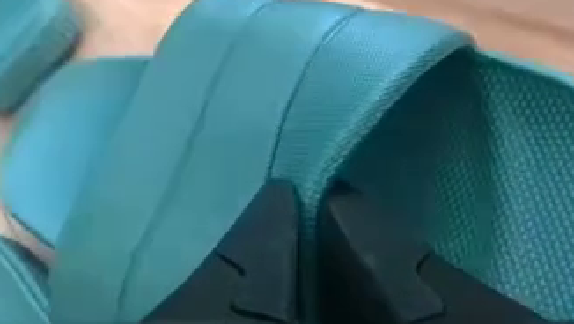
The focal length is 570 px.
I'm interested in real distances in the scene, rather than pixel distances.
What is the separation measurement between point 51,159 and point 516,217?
185mm

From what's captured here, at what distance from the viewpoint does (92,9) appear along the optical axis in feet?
1.055

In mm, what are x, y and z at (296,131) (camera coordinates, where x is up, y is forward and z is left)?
(6, 111, -2)

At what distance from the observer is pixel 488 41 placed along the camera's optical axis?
0.180 m

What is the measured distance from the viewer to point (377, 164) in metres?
0.123

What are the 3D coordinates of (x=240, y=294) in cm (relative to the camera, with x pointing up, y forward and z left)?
(-1.5, 6.7, 0.5)

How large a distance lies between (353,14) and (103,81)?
0.489 ft

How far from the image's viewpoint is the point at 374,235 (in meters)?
0.083

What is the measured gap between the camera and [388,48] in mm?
107

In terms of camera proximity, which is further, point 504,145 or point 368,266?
point 504,145

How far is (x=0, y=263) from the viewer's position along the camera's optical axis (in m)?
0.211

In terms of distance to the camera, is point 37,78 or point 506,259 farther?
point 37,78

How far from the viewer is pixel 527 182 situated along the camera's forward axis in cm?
11.3

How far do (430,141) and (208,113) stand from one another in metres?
0.050

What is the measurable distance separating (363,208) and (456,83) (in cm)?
4.2

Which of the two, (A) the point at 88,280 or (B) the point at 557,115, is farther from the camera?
(A) the point at 88,280

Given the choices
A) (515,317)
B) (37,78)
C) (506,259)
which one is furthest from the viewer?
(37,78)

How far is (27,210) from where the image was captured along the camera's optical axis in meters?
0.226

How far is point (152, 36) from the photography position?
10.91 inches

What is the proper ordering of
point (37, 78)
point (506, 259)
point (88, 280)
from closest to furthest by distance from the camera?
point (506, 259) < point (88, 280) < point (37, 78)

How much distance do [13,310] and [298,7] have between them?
0.478 ft

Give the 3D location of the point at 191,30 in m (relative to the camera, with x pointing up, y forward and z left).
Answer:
(0.035, 0.150, 0.026)

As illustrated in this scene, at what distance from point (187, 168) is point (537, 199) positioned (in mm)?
74
